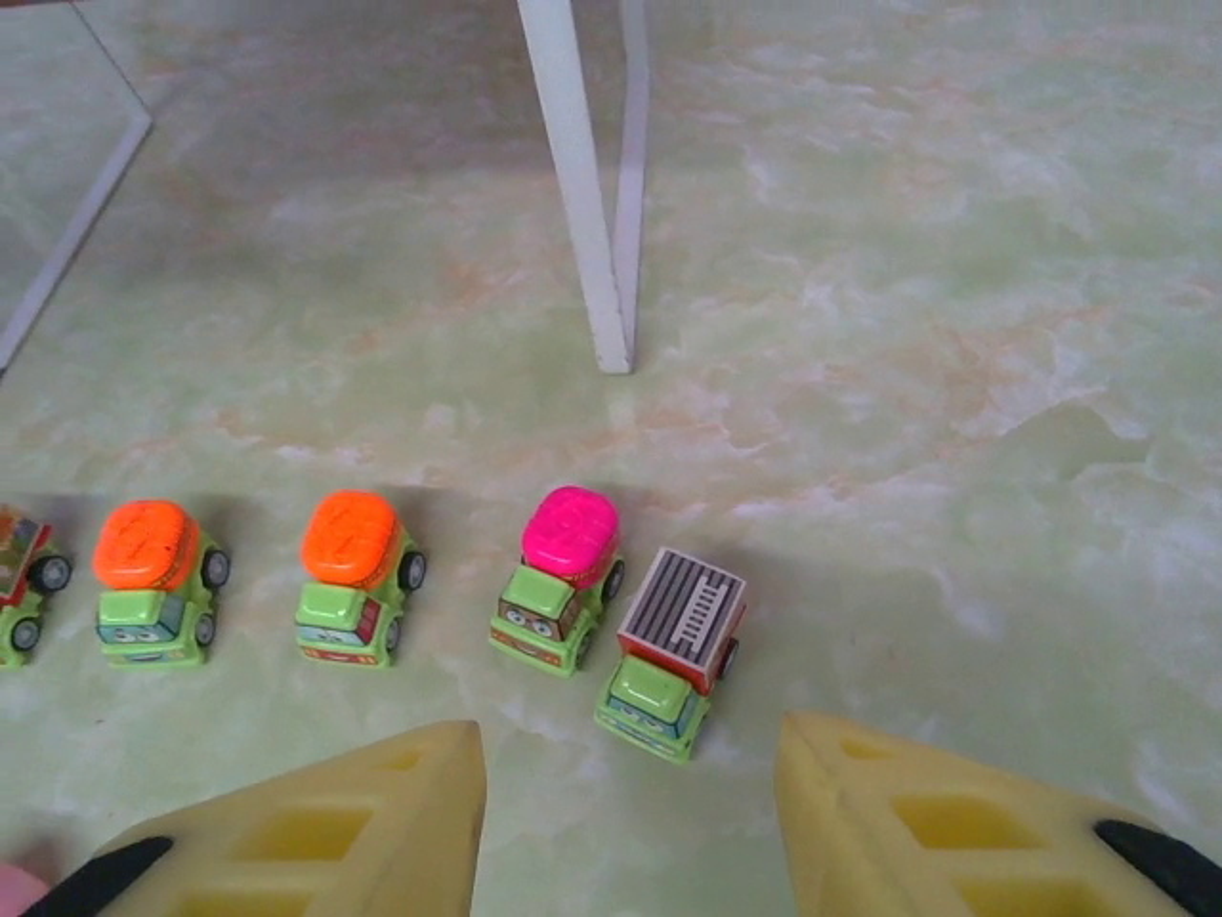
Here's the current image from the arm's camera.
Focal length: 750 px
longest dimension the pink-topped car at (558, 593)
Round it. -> 5cm
